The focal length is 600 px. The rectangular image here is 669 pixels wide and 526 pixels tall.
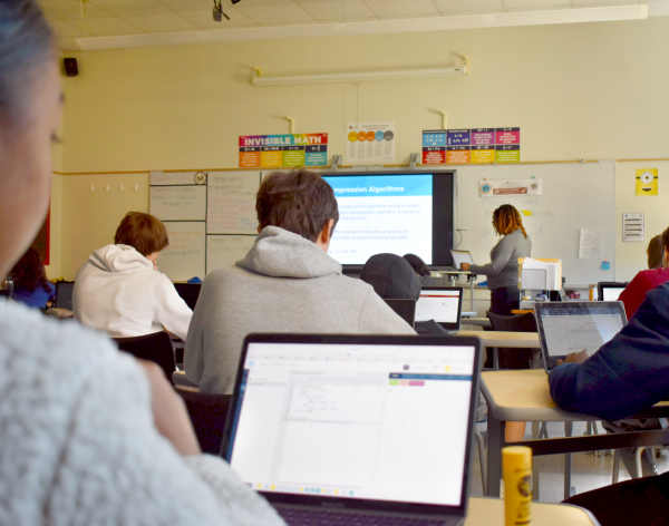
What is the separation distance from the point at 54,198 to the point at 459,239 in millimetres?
4529

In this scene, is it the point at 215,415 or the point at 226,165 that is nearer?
the point at 215,415

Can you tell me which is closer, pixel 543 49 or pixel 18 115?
pixel 18 115

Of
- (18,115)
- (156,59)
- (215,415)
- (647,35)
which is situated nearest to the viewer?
(18,115)

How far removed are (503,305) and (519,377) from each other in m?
3.31

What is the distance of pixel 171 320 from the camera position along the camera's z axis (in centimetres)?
270

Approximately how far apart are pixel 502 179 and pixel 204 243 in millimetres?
3088

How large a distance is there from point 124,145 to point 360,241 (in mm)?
2873

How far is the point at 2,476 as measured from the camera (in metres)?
0.21

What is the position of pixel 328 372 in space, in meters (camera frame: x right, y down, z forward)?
(-0.01, 0.14, 0.79)

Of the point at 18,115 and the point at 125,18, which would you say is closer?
the point at 18,115

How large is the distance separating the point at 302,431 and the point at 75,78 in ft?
23.4

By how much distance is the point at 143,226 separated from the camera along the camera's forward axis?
2852 mm

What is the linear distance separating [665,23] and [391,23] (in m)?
2.54

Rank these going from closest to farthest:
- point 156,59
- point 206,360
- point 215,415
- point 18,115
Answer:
point 18,115 < point 215,415 < point 206,360 < point 156,59

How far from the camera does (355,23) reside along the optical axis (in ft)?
18.2

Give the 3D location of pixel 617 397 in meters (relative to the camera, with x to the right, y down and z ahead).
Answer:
(0.67, 0.32, 1.43)

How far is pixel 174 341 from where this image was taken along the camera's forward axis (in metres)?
3.13

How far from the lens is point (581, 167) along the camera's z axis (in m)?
5.60

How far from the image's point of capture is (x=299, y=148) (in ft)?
20.3

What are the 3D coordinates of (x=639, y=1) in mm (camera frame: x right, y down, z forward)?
(2707, -2321, 5309)

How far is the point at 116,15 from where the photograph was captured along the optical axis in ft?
19.3

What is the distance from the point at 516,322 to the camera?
379 centimetres
